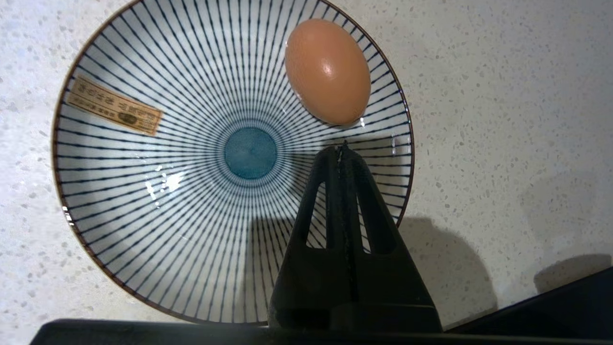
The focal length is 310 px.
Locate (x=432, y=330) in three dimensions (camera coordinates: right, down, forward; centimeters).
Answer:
(2.6, 3.4, 6.5)

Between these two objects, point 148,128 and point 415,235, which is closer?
point 148,128

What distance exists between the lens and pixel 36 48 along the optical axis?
0.17 m

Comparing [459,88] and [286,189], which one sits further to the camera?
[459,88]

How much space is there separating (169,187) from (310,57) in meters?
0.10

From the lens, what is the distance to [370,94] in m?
0.17

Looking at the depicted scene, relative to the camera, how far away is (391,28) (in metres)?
0.22

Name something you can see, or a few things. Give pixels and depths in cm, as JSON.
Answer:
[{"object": "egg", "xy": [328, 71], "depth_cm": 16.0}, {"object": "striped plate", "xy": [144, 201], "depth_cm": 16.5}]

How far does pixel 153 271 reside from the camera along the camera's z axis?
15.8 cm

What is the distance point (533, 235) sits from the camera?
9.46 inches

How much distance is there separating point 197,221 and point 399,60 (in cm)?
17.1

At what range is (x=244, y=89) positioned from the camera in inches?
7.14

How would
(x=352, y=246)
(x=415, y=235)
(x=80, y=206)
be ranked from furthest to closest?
1. (x=415, y=235)
2. (x=80, y=206)
3. (x=352, y=246)

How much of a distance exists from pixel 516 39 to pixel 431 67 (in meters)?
0.08

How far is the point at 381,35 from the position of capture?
8.46 inches

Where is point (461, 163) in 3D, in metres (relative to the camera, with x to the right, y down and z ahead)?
(0.112, -0.006, 0.226)

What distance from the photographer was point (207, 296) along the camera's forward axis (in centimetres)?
16.6
